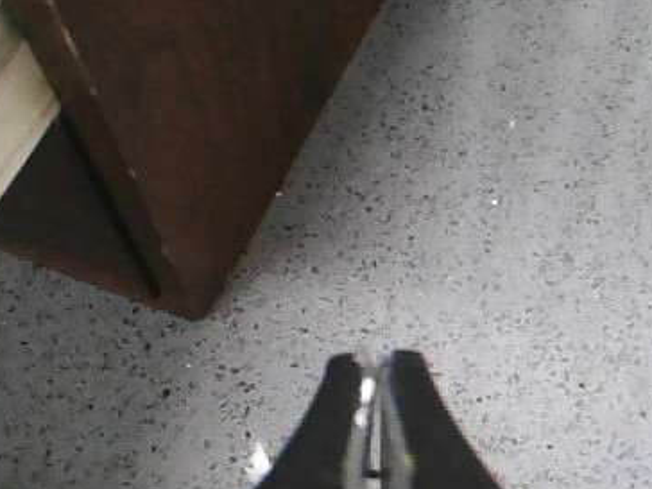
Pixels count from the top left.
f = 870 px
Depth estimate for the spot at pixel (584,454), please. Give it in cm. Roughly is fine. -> 27 centimetres.
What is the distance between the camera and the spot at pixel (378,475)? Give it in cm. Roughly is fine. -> 11 centimetres.
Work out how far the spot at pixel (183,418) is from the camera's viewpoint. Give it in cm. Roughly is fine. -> 29 centimetres.
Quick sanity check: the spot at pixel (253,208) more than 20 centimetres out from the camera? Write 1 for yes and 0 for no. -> 1
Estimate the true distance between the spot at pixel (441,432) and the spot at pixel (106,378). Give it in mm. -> 223 millimetres.
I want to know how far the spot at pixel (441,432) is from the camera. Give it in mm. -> 93 millimetres.
